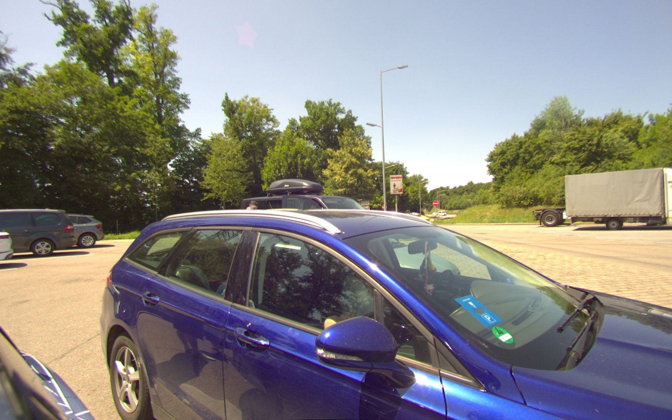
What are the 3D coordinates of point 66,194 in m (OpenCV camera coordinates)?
(-18.27, -0.99, 24.11)

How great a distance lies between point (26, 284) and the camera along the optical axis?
7689 millimetres

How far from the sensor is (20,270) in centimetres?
962

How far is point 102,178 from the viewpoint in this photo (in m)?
24.7

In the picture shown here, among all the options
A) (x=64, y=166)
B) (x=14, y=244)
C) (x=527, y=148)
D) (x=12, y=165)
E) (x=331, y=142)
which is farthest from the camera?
(x=331, y=142)

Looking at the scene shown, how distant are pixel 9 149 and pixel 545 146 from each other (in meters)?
54.7

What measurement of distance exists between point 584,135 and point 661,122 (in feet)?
28.2

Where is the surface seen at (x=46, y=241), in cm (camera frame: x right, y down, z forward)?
(-1034, 116, 1271)

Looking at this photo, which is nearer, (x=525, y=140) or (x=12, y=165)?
(x=12, y=165)

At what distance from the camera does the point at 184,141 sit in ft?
132

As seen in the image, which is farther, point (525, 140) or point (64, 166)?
point (525, 140)

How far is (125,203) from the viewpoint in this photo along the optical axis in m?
28.8

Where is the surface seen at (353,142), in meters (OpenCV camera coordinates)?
(1.61, -4.61, 24.95)

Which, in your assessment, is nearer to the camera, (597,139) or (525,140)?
(597,139)

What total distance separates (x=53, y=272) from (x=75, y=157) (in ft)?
66.2

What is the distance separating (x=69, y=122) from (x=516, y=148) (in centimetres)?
4806

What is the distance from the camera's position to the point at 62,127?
23961mm

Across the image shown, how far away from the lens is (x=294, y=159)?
35.0 metres

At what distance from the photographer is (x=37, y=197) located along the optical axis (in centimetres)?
2158

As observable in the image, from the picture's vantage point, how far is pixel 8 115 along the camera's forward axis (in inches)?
837

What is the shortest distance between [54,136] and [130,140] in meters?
5.06

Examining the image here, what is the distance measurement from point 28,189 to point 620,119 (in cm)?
5643

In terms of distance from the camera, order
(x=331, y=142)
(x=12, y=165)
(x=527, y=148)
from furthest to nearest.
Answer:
(x=331, y=142) > (x=527, y=148) > (x=12, y=165)
